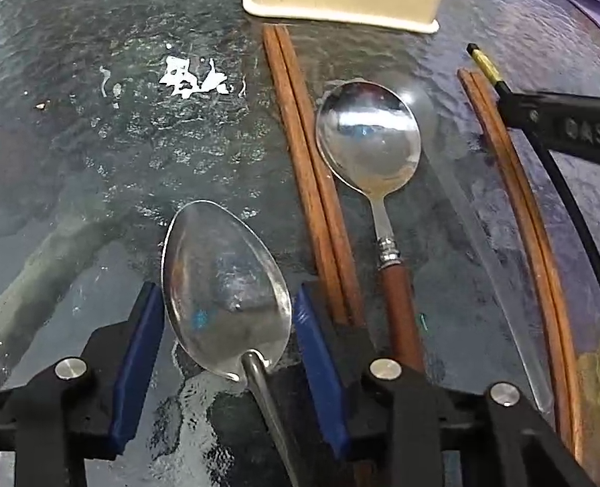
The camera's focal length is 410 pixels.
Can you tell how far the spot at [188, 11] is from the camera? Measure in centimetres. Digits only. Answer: 22.9
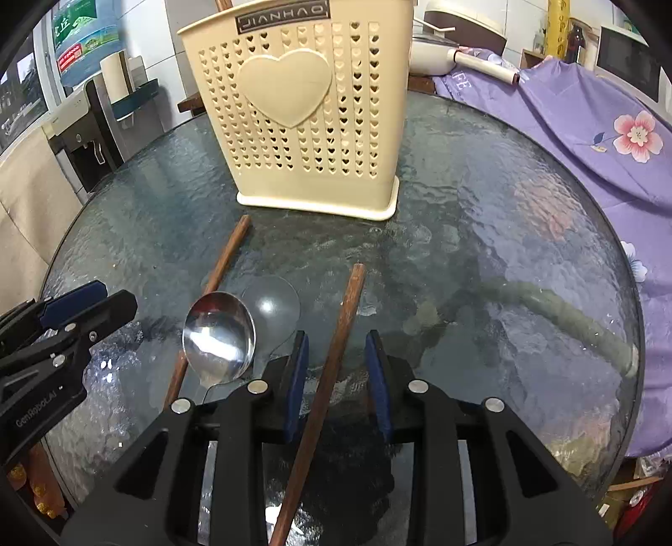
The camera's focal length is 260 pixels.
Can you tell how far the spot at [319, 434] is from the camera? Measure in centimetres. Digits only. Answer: 10.5
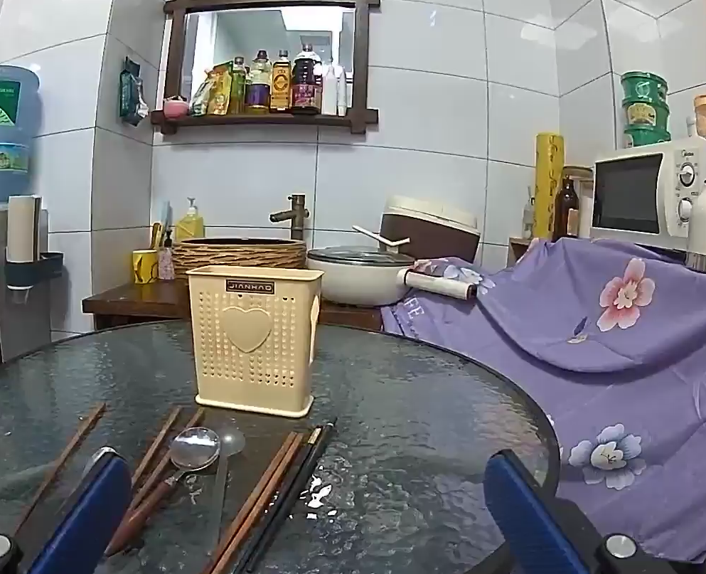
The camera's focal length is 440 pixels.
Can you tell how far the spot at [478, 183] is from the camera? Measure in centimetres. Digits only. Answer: 150.3
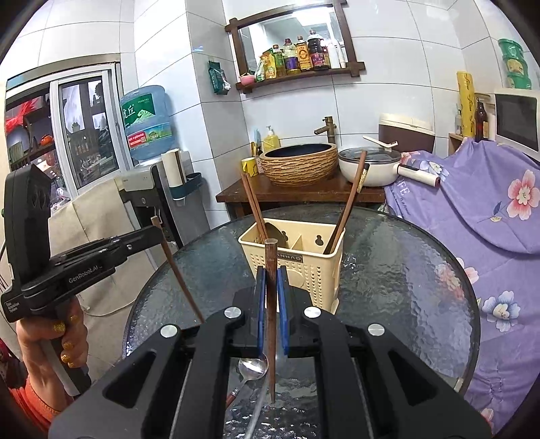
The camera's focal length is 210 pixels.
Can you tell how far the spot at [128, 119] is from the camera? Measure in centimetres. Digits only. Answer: 78.8
